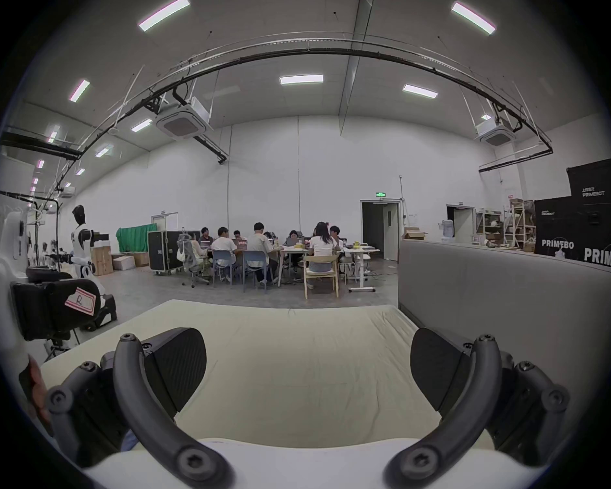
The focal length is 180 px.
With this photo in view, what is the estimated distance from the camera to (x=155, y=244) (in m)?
4.167

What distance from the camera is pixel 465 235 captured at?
6.246 m

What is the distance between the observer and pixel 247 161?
6.000 metres

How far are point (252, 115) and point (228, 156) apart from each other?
1.770 m

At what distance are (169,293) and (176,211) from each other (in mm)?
4674

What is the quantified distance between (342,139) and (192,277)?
20.749ft

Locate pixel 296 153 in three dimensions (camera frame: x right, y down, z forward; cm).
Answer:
(-33.3, -315.0, 593.0)

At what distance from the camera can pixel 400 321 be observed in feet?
3.282

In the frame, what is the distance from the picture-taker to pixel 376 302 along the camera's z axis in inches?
103.45

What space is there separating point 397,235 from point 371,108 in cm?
475.0

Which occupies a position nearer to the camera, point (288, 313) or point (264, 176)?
point (288, 313)

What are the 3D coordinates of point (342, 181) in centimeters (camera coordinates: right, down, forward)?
(125.9, -211.2, 594.0)

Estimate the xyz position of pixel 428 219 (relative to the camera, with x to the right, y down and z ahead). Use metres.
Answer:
(4.603, -0.931, 5.921)

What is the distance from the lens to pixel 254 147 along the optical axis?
596.3cm

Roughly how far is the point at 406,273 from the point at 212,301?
2.862 metres

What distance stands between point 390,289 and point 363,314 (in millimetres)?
2398

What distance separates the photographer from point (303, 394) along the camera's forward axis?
1.715 ft

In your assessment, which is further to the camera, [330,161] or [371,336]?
[330,161]

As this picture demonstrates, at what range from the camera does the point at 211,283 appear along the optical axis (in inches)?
149.11

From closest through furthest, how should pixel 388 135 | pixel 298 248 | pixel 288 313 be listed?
pixel 288 313 < pixel 298 248 < pixel 388 135

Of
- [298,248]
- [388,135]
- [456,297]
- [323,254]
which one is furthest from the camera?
[388,135]

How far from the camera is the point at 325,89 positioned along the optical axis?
4371 millimetres
